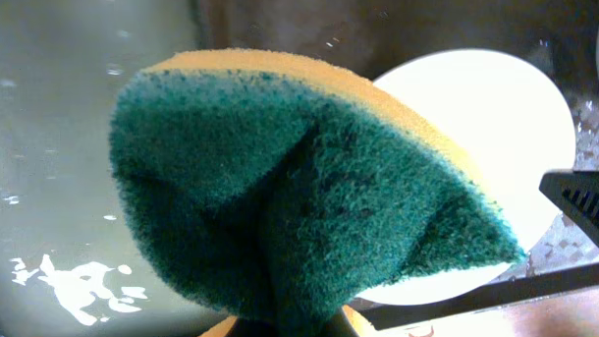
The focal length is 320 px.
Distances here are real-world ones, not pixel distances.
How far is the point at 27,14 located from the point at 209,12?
0.089 meters

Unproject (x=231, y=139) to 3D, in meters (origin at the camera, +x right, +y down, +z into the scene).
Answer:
(-0.013, -0.006, 0.061)

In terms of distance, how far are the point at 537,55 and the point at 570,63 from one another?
0.027 meters

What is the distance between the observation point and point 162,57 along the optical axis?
17.3 cm

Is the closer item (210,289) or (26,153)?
(210,289)

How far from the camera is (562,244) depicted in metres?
0.282

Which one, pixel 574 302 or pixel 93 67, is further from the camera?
pixel 574 302

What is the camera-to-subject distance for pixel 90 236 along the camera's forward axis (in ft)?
0.676

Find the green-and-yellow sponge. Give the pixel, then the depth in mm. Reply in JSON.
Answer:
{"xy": [295, 187], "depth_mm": 64}

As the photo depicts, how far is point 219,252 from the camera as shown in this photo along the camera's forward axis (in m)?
0.074

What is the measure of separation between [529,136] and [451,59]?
3.56 inches

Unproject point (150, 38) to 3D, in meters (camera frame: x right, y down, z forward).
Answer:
(-0.080, -0.070, 0.169)

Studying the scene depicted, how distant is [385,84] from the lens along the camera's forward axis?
198 mm

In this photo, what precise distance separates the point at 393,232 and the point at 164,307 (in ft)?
0.751

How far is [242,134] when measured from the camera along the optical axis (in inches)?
2.38

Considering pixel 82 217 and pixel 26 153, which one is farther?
pixel 82 217

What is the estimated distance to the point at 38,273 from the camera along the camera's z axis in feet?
0.687

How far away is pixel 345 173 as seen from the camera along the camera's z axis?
0.198 feet
